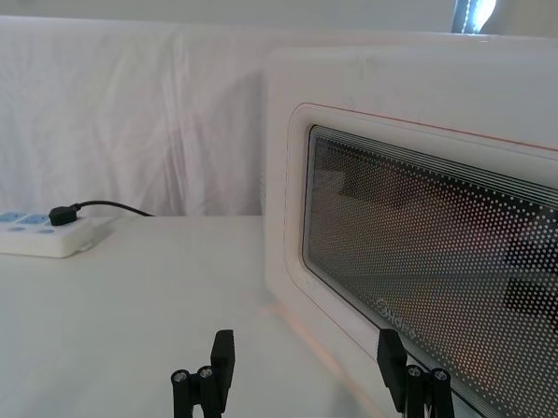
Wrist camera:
farther from camera (the point at x=300, y=169 vs the point at x=253, y=260) - The point at x=253, y=260
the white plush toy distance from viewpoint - White plush toy not found
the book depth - Not visible
